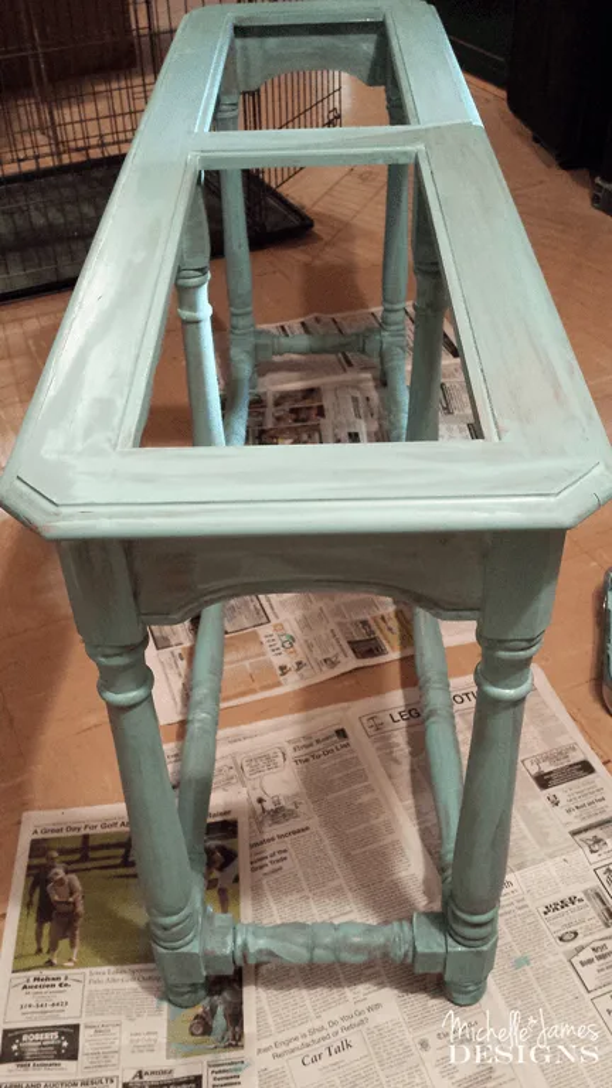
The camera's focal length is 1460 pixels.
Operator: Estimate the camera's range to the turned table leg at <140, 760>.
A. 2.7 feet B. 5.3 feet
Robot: B
